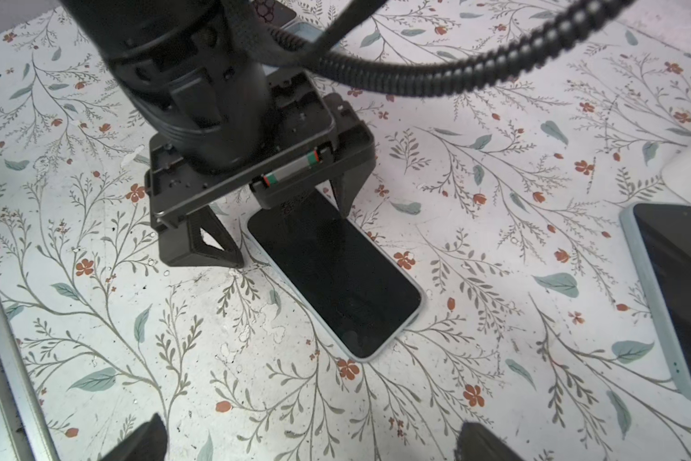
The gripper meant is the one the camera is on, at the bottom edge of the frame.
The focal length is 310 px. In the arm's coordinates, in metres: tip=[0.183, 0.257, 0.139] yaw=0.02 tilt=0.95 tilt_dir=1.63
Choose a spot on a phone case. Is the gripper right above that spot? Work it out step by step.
Phone case: pixel (670, 344)
Spot straight below the gripper: (323, 442)
Offset right in the image ~ 0.249 m
Offset up in the image ~ 0.059 m
Image right, in the arm's axes = (cos(yaw), sin(yaw)) = (cos(0.02), sin(0.02)) = (1.000, 0.020)
Image up, in the arm's axes = (-sin(yaw), cos(yaw)) = (-0.020, 1.000)
Move = offset right * image right + offset up * image up = 0.249 * (1.000, 0.020) + 0.059 * (-0.020, 1.000) = (0.248, 0.064) m
New position = tip + move = (0.183, 0.257) + (0.248, 0.064) = (0.431, 0.321) m
Distance to move = sqrt(0.248**2 + 0.064**2) = 0.256 m
Lined up (within 0.02 m)? 0.256 >= 0.02, so no
